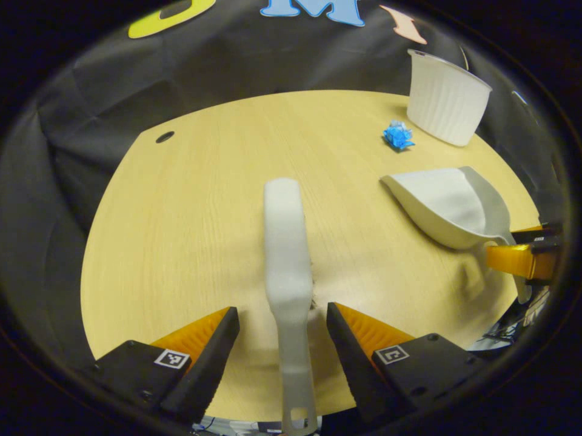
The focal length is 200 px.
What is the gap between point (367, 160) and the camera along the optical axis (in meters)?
0.301

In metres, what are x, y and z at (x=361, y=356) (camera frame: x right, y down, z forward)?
(0.036, 0.077, 0.066)

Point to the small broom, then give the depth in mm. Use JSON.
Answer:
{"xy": [286, 242], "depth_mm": 147}

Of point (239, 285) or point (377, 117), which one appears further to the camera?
point (377, 117)

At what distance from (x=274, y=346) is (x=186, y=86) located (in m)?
0.764

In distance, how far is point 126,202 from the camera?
10.80 inches

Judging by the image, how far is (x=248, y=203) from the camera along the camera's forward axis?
0.838 ft

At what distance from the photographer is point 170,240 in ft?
0.733

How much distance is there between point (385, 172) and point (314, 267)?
0.213m

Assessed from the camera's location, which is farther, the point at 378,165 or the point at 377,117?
the point at 377,117

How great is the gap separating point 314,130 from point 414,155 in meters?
0.217

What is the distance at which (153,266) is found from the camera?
0.199 meters

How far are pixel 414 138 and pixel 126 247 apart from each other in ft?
2.068

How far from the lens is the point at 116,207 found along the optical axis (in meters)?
0.269

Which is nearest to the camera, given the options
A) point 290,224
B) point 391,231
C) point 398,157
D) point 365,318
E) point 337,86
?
point 365,318

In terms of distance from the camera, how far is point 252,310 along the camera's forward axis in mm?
170

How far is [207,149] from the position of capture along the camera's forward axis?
1.134 ft

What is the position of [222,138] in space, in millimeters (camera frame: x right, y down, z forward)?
(-148, -199, 369)
